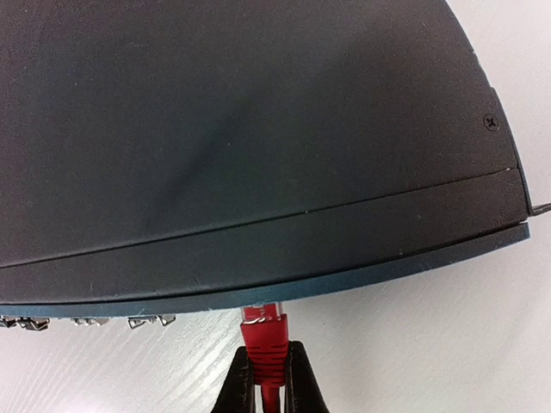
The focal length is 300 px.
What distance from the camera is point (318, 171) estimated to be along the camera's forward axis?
0.074 m

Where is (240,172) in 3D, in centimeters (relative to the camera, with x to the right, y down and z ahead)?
(-0.7, -0.9, 7.5)

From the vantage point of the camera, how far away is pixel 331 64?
0.077 meters

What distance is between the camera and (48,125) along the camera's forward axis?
8.9 centimetres

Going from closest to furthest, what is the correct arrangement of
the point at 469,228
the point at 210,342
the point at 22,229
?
the point at 469,228 < the point at 22,229 < the point at 210,342

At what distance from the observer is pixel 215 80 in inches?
3.13

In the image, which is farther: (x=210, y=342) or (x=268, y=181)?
(x=210, y=342)

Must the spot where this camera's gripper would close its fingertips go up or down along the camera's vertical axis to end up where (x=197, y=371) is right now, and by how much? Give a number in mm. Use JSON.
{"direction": "down", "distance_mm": 20}

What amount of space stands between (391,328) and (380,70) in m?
0.095

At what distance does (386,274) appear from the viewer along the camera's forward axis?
68mm

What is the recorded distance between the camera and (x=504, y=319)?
9.7 centimetres

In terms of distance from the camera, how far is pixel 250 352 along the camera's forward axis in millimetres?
81

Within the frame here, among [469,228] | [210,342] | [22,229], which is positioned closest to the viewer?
[469,228]

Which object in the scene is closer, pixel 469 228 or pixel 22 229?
pixel 469 228

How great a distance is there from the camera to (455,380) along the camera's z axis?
0.320 feet

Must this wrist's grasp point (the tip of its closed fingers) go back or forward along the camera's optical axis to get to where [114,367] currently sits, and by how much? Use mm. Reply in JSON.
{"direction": "forward", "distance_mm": 27}

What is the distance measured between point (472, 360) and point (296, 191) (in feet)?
0.368

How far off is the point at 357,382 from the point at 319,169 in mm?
91

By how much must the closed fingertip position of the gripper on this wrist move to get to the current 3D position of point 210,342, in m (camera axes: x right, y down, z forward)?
(-0.024, 0.005, 0.022)

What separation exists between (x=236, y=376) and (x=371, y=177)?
6.5 cm

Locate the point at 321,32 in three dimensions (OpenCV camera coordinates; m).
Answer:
(0.016, -0.053, 0.078)

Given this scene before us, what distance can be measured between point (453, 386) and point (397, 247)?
9.1cm

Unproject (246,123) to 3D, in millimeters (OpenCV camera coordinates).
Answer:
(-6, -22, 77)

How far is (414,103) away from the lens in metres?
0.072

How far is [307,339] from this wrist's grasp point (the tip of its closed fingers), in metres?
0.023
